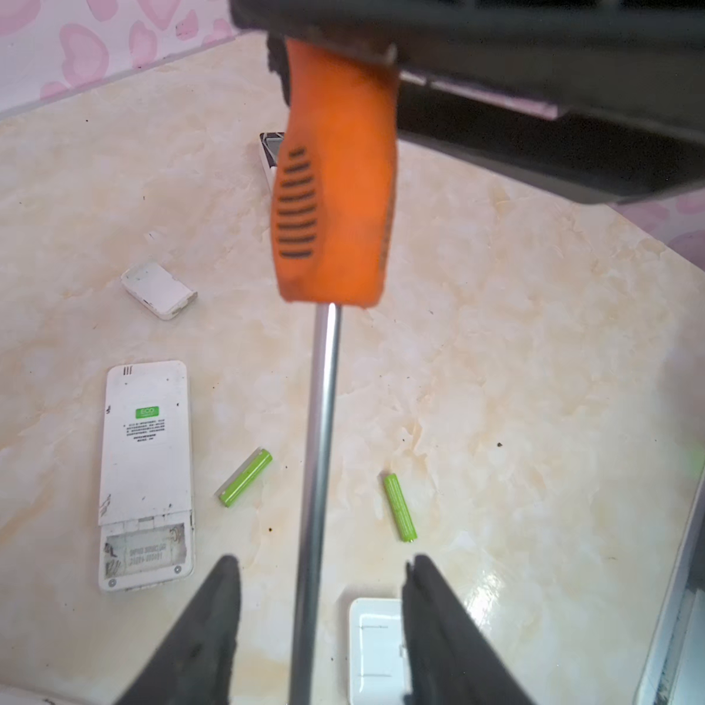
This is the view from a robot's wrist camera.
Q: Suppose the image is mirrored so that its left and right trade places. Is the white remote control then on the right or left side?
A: right
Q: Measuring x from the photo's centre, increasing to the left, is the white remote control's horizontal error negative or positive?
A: positive
